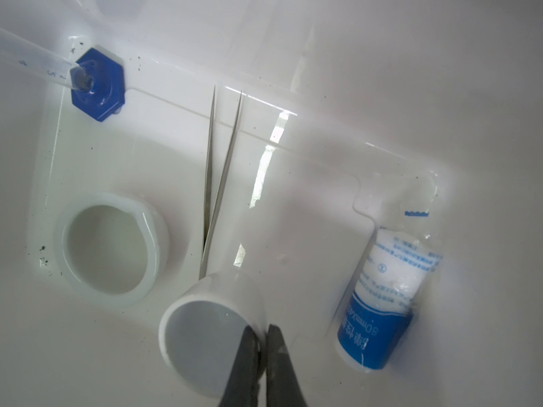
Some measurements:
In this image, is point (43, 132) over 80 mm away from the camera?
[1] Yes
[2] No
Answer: [1] Yes
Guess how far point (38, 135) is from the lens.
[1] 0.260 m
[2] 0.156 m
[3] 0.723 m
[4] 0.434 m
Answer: [2] 0.156 m
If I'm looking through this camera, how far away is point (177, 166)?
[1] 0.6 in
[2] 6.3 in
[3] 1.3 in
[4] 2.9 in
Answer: [2] 6.3 in
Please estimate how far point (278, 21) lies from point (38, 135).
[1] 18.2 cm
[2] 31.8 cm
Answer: [1] 18.2 cm
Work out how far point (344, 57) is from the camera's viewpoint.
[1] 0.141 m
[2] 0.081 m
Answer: [1] 0.141 m
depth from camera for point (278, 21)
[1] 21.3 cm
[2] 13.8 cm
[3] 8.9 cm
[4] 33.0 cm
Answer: [2] 13.8 cm
